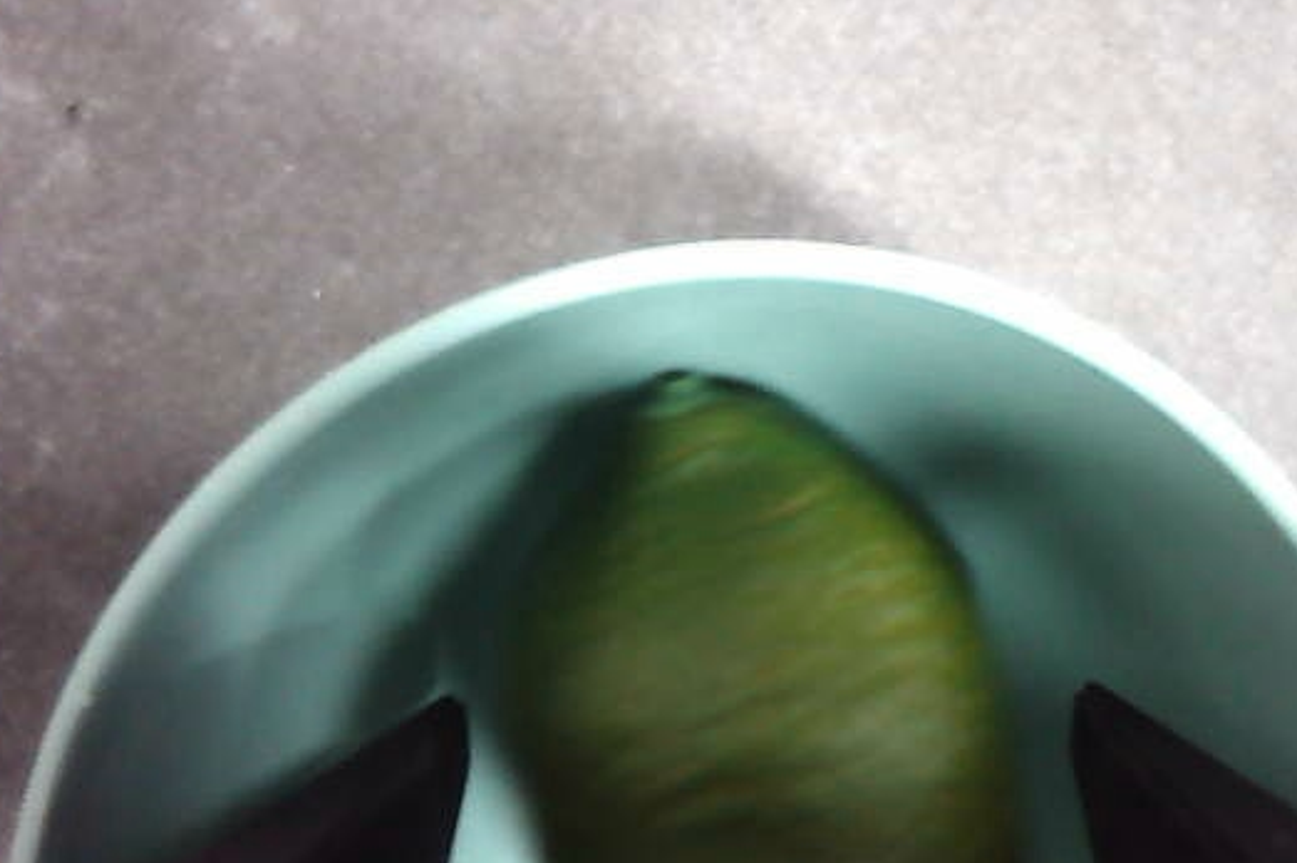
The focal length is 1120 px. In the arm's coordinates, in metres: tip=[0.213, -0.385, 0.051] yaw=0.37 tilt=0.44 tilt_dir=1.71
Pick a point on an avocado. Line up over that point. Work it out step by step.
Avocado: at (760, 737)
Going straight down, the gripper lands at: (783, 723)
Gap right in the image ~ -0.005 m
Gap up in the image ~ 0.003 m
Image right, in the arm's axes = (cos(yaw), sin(yaw)) = (cos(0.37), sin(0.37)) = (0.932, 0.362)
Image up, in the arm's axes = (-sin(yaw), cos(yaw)) = (-0.362, 0.932)
Move = gap right * image right + gap up * image up = -0.005 * (0.932, 0.362) + 0.003 * (-0.362, 0.932) = (-0.006, 0.001) m
Target = tip + move = (0.213, -0.385) + (-0.006, 0.001) = (0.207, -0.384) m
Distance to move = sqrt((-0.006)**2 + 0.001**2) = 0.006 m
Lined up already (within 0.02 m)? 0.006 < 0.02, so yes
